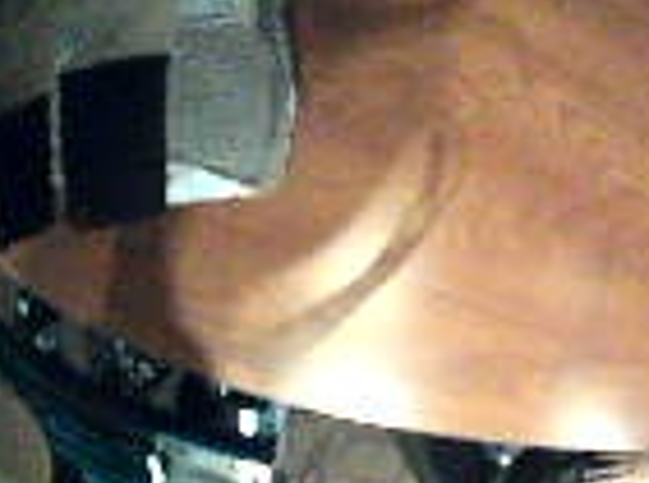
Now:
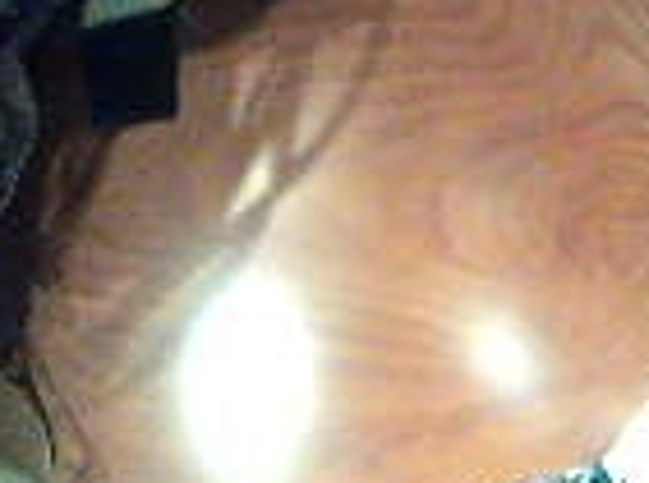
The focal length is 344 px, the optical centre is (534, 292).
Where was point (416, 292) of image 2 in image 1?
[537, 282]
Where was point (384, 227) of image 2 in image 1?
[524, 252]
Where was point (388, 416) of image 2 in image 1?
[521, 351]
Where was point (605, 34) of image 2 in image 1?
[604, 164]
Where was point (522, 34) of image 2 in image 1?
[569, 173]
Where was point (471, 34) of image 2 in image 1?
[550, 177]
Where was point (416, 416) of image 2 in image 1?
[535, 355]
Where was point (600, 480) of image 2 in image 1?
out of view
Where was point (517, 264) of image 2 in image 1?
[581, 272]
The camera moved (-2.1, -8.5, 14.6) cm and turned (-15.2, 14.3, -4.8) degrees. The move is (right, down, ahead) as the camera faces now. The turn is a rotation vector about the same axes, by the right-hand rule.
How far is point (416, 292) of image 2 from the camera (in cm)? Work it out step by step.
Same point in image 1: (537, 282)
Lens distortion: small
Without the rotation = (537, 282) rotated by (15.2, -14.3, 4.8) degrees = (452, 182)
Parallax in y = 182 - 292 = -110 px
Pixels from centre = 182 - 292 = -110 px
Depth = (focal length · move down - pixels from centre · move ahead) / parallax = (344 · (-8.5) - (-110) · 14.6) / (-110) = (-2924 - (-1606)) / (-110) = -1318 / (-110) = 12.0 cm
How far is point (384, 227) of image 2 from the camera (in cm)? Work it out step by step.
Same point in image 1: (524, 252)
Lens distortion: too large to triangulate
Depth by eye ≈ 10.0 cm
